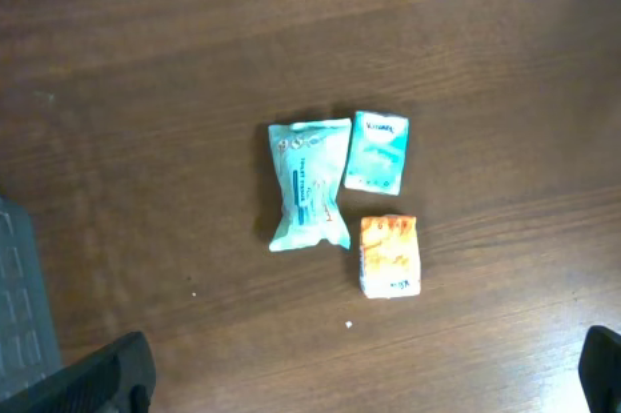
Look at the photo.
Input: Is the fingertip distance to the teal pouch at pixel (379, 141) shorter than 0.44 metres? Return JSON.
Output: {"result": true}
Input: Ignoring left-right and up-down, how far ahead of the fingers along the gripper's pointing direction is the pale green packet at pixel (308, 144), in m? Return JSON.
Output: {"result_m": 0.307}
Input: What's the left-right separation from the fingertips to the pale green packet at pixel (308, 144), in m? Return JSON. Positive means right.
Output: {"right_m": -0.057}
